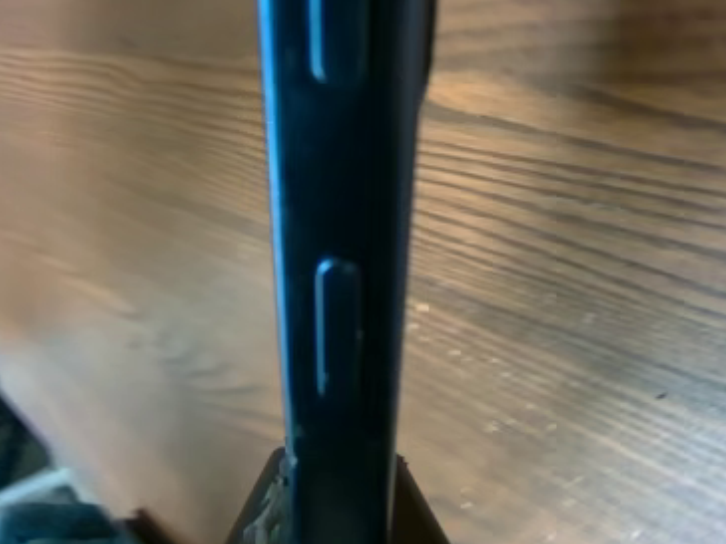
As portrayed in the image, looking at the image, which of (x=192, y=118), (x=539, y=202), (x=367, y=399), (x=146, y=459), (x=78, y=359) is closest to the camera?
(x=367, y=399)

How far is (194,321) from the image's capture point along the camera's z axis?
36.8 cm

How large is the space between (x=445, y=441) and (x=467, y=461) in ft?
0.035

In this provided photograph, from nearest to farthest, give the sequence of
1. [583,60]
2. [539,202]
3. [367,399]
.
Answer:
[367,399] → [583,60] → [539,202]

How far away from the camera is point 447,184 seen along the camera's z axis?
0.211m

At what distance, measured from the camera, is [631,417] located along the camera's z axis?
0.189 m

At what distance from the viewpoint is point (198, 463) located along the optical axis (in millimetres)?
420

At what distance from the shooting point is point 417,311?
23.8cm

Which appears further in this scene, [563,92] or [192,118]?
[192,118]

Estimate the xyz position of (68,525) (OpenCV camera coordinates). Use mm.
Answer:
(-822, 708, 1822)

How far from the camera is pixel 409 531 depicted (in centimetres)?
6.9

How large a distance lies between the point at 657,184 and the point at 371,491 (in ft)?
0.428

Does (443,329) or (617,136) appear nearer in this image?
(617,136)

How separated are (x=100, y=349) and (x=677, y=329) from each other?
433mm

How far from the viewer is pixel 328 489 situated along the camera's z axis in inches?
2.56

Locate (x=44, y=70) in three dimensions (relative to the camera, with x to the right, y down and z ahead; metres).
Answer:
(-0.211, -0.134, 0.422)

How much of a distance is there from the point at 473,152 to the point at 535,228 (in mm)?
30

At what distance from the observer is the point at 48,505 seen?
1.886 meters

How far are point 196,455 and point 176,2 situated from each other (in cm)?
27.4

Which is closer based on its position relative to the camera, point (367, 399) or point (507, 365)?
point (367, 399)

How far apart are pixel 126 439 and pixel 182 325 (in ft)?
0.589

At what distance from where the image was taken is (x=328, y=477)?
0.212 ft

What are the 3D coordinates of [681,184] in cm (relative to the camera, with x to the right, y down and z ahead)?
(7.9, -2.2, 15.9)
